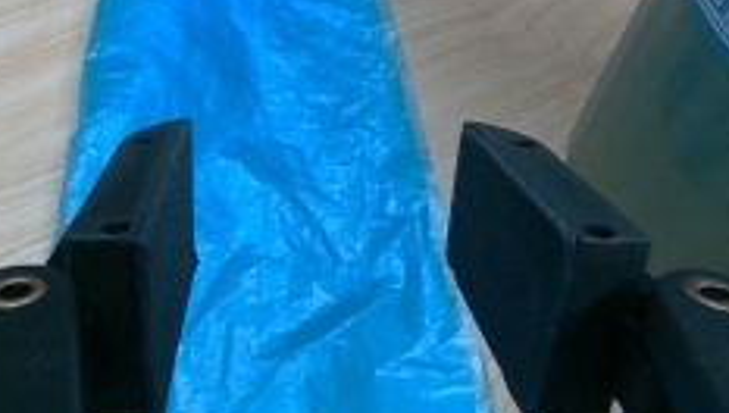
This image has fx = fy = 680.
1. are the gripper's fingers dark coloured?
yes, both fingers are dark.
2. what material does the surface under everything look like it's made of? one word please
wood
3. Does point (301, 283) fall at a range of less than 3 inches from the camera?
No
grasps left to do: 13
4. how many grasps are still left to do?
there are 13 grasps left to do.
5. Estimate the distance between the camera and the blue bag near (289, 189). Round it. Tell me briefly.
About 8 inches.
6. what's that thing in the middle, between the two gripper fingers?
it's a crinkly blue plastic bag.
